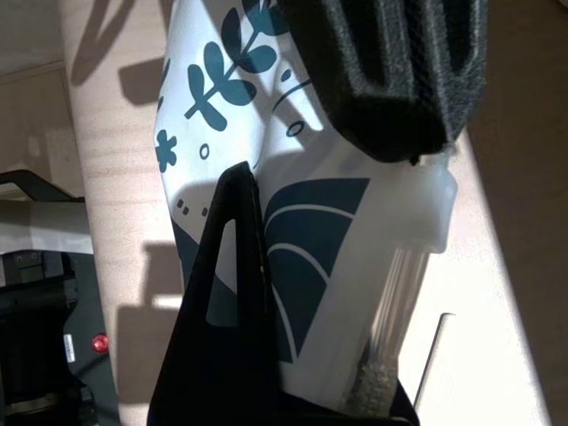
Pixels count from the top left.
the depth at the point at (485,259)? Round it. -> 0.27 metres or so.
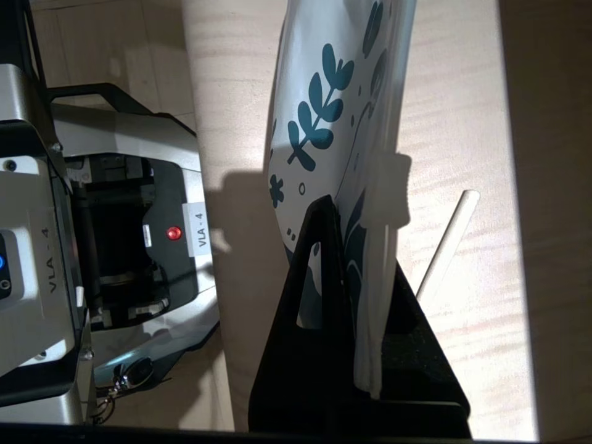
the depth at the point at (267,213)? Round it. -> 0.26 metres or so.
